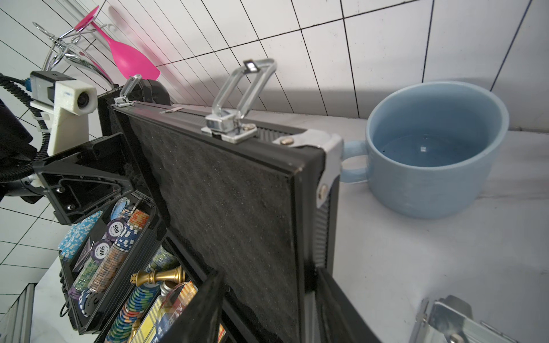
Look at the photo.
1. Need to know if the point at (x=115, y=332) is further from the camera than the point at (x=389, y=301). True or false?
true
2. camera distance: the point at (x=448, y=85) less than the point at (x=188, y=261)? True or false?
true
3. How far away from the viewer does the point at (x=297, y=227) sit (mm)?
Maybe 81 mm.
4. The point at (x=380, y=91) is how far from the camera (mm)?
I'd say 262 mm.
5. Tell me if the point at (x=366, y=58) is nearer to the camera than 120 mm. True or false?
false
